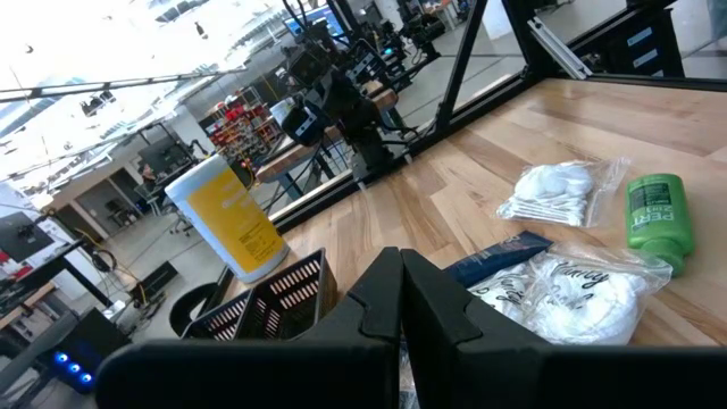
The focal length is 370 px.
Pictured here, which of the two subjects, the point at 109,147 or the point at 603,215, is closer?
the point at 603,215

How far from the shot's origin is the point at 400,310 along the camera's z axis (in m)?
0.071

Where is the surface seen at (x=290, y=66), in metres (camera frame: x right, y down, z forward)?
(-0.116, -0.217, 0.562)

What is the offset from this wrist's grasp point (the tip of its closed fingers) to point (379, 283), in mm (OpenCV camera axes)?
(-7, -3, -30)

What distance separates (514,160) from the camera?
19.82 inches

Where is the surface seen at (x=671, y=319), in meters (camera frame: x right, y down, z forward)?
(0.198, 0.072, 0.235)

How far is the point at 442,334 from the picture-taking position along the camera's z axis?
0.063 m

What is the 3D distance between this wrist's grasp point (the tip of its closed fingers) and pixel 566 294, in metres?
0.217

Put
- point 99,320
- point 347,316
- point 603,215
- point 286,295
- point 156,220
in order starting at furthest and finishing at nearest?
point 156,220, point 99,320, point 286,295, point 603,215, point 347,316

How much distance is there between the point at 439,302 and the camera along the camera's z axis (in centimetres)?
7.1

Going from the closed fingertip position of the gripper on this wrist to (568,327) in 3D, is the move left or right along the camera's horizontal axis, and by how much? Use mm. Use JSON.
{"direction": "right", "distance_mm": 127}

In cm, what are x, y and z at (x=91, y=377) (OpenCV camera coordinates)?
(-226.9, 140.1, 300.5)

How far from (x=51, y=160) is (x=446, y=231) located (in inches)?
220.13

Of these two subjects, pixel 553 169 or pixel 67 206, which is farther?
pixel 67 206

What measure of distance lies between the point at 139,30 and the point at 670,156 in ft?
16.925

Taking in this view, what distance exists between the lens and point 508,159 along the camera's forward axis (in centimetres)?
51.7

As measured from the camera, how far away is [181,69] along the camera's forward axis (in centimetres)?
436.8

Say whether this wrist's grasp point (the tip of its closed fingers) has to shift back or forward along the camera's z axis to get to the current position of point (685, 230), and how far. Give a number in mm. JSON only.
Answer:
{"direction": "forward", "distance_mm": 144}

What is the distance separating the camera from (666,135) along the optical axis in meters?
0.375

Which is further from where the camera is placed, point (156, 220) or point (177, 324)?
point (156, 220)

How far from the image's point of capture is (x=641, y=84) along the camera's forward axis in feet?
1.596

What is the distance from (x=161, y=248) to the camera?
5100 mm

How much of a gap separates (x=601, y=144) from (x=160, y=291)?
14.623 feet

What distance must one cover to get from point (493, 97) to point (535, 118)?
6.41 inches

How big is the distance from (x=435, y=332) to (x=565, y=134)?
508mm

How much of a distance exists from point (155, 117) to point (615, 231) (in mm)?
5185

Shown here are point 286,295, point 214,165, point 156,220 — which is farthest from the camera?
point 156,220
